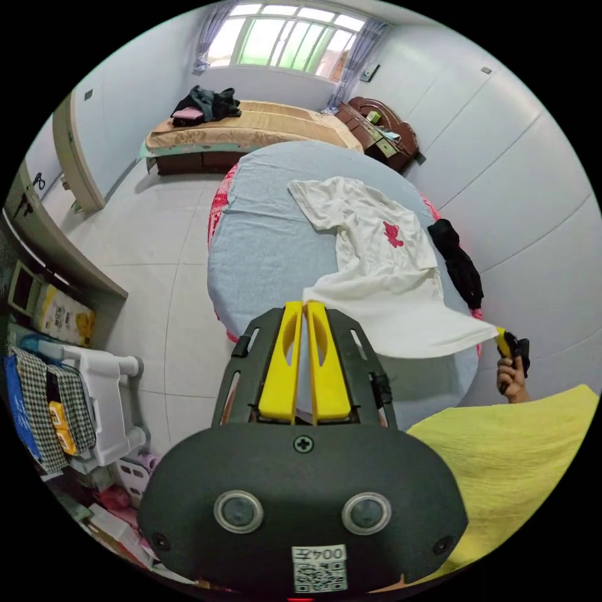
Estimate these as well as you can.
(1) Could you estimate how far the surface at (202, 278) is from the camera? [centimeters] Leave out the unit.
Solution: 120.2
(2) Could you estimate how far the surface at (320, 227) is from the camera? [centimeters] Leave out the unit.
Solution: 48.7
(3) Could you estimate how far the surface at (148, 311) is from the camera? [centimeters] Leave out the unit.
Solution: 100.0
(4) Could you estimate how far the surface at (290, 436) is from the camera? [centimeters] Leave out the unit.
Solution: 4.9
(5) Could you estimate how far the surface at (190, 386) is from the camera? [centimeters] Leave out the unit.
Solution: 97.6
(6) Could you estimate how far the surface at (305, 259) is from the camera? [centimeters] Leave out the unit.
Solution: 44.4
